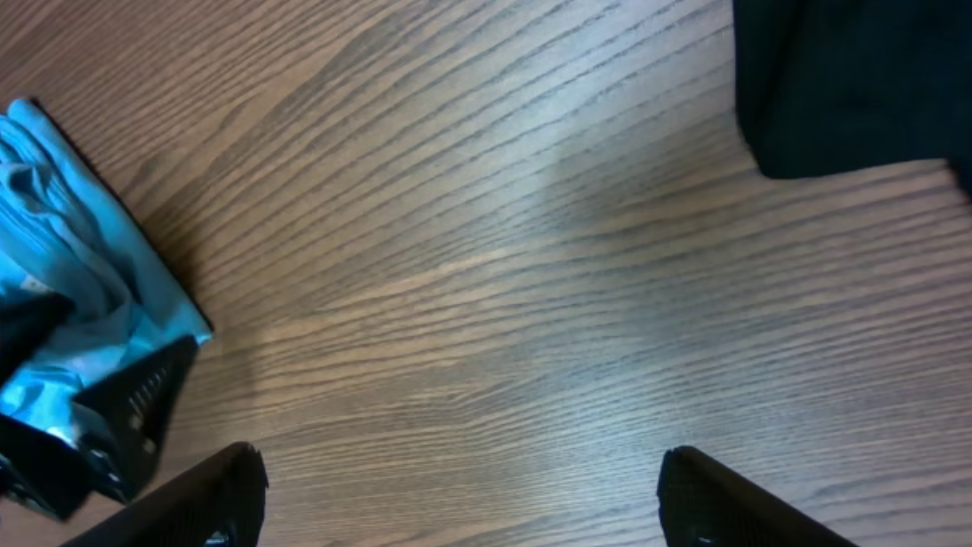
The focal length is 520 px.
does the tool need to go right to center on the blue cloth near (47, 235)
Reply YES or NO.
NO
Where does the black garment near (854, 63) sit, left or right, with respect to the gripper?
Easy: right.
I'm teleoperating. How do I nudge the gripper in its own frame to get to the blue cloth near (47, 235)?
You'd move 25.2 centimeters left, 3.2 centimeters down and 22.1 centimeters forward.
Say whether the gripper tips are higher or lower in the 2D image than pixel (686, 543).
In the 2D image, the gripper tips appear higher than pixel (686, 543).
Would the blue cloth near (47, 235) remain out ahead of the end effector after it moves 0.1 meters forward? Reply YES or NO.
YES
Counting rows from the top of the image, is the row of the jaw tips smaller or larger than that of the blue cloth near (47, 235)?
The row number is larger for the jaw tips.
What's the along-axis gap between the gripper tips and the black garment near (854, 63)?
12.4 centimeters in the pointing direction.
